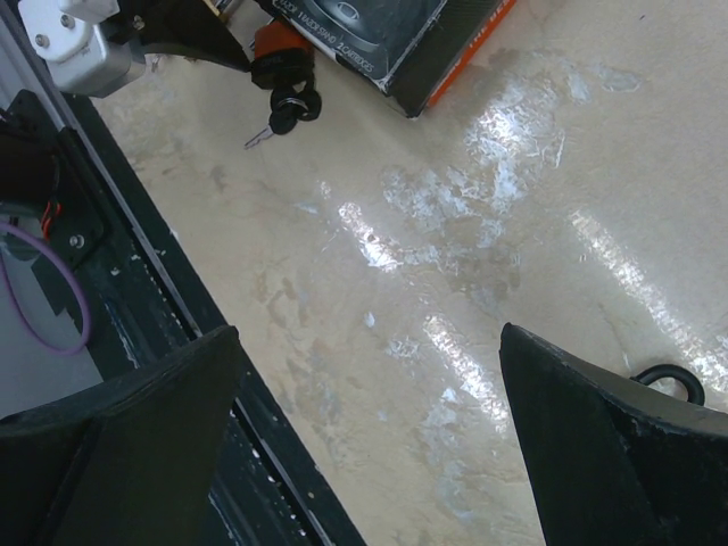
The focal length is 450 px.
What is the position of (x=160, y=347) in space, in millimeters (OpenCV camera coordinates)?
(-192, 61, 402)

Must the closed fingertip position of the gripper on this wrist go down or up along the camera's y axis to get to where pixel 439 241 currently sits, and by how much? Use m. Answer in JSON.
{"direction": "up", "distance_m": 0.044}

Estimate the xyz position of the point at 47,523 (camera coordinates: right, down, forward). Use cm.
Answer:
(-4.7, 3.5, 6.4)

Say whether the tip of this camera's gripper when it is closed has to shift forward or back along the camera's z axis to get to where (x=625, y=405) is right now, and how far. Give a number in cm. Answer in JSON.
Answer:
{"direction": "back", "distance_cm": 7.0}

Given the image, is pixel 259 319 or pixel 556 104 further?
pixel 259 319

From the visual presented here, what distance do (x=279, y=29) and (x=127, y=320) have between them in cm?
28.9

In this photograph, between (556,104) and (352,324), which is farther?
(352,324)

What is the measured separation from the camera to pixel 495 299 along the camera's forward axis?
295mm

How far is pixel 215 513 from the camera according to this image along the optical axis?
0.37 m

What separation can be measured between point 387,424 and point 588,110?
248mm

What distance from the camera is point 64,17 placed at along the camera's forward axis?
20.1 centimetres

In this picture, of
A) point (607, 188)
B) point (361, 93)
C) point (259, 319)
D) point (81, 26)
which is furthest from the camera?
point (259, 319)

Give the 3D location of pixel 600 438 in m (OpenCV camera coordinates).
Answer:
(0.043, 0.030, 0.083)

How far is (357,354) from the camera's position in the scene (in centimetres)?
33.3

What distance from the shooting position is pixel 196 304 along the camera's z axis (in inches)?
15.45

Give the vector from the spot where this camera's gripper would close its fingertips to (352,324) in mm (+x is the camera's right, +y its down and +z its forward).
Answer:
(-14, 16, 185)

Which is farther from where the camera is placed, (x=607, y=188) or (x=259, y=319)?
(x=259, y=319)

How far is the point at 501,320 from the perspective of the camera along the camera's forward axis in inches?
11.54

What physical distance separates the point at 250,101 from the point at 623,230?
295 mm

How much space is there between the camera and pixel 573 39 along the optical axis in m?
0.28

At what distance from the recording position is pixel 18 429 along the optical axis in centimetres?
6.2

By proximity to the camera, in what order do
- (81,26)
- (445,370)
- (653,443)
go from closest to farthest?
(653,443) → (81,26) → (445,370)

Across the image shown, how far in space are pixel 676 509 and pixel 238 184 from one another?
1.195ft

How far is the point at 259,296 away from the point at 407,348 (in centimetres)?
13.1

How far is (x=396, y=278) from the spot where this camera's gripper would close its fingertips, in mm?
173

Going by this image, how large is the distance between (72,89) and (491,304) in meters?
0.26

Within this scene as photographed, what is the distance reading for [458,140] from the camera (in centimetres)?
30.3
